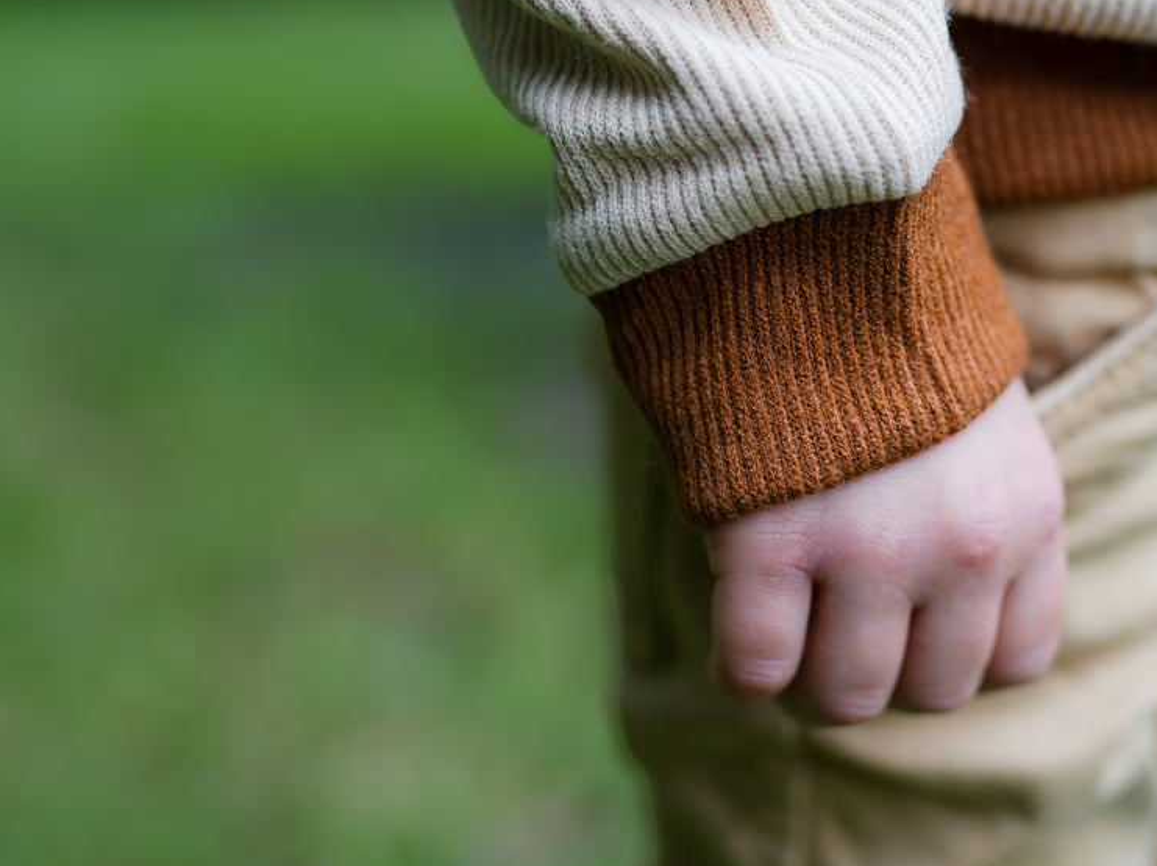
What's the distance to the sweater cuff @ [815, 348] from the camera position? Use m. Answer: 0.471 m
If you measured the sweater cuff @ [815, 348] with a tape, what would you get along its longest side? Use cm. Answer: 6.6 cm
